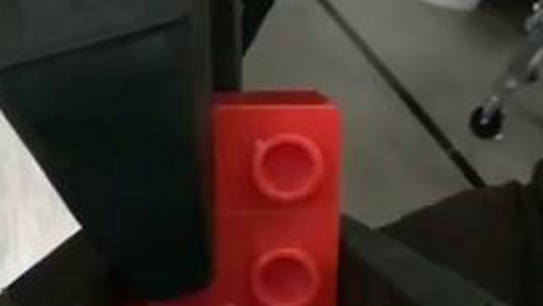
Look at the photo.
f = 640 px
What's farther from the viewpoint: the spot at (62, 141) or the spot at (520, 89)?
=> The spot at (520, 89) is farther.
Give me the depth of the spot at (87, 156). Round it.
=> Around 8cm.
Depth to the spot at (378, 72), please. Round it.
=> That's 229cm.
quick q: the spot at (314, 62) under 100cm from the cam?
=> No
How far does the camera sit from the spot at (139, 245)? Round it.
=> Looks like 9cm.
The spot at (38, 46) is how far from the camera? Round it.
=> Maybe 7cm.
